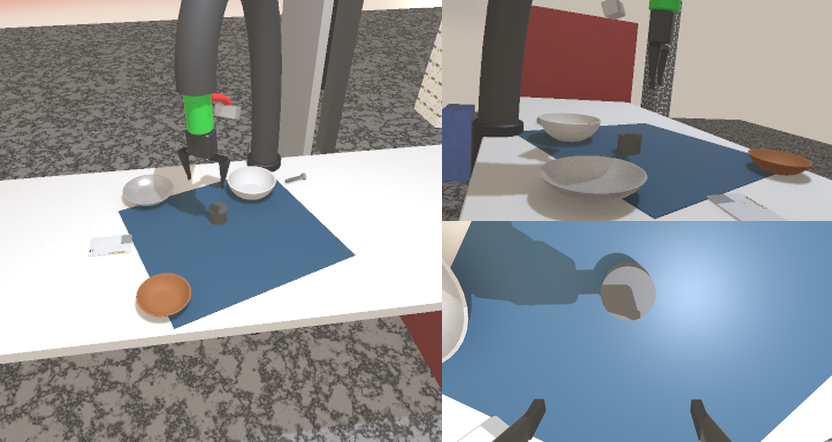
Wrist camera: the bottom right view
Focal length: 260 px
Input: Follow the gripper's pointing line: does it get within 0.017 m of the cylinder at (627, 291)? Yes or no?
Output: no
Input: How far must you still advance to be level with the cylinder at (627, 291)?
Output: The cylinder at (627, 291) is 8.7 cm ahead.
